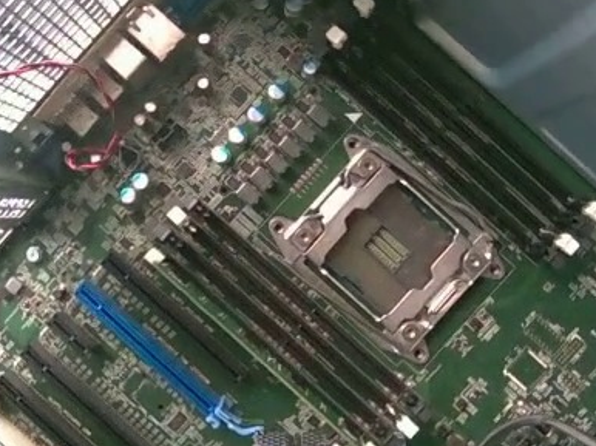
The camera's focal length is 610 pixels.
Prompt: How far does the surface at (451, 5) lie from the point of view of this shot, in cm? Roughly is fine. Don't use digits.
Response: Twenty-seven centimetres

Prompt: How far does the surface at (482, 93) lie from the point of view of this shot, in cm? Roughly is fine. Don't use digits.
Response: Thirty-one centimetres

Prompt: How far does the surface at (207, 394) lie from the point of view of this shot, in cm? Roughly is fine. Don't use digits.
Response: Thirty centimetres

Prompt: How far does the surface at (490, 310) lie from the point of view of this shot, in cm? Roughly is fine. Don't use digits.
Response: Thirty-one centimetres

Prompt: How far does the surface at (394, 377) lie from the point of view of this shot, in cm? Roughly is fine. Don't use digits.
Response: Thirty centimetres

